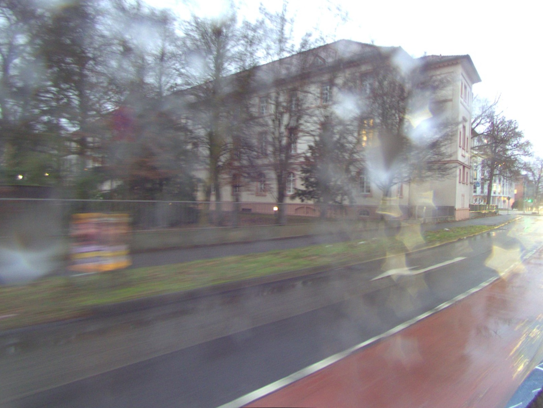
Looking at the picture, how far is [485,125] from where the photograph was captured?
1177 inches

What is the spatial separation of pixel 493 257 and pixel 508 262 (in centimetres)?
81

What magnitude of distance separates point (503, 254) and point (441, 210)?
601 inches

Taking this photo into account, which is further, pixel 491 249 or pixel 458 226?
pixel 458 226

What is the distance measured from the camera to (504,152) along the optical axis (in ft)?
110

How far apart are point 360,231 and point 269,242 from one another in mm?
6091

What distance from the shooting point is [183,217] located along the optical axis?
16.6 meters

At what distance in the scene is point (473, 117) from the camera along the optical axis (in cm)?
3129

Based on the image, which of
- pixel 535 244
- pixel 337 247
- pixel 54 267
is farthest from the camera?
pixel 535 244

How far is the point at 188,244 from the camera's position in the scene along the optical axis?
1000 centimetres

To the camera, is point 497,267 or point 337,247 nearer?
point 497,267

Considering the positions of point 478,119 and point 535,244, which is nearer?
point 535,244

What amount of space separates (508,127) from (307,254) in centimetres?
2992

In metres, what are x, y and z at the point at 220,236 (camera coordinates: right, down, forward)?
(-1.62, 0.99, 10.75)

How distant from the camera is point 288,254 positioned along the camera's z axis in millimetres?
8889

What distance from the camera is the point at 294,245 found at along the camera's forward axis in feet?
35.3

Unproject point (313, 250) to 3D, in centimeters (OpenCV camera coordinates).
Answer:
(119, 127, 960)

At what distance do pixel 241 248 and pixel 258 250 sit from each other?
49cm

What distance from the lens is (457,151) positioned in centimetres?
2721

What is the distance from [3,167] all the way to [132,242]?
9.99m

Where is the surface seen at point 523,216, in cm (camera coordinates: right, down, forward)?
(3067, 150, 4069)

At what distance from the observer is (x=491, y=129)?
2957cm

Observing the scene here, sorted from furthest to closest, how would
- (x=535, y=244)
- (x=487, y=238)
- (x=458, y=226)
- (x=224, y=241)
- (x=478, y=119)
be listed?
1. (x=478, y=119)
2. (x=458, y=226)
3. (x=487, y=238)
4. (x=535, y=244)
5. (x=224, y=241)
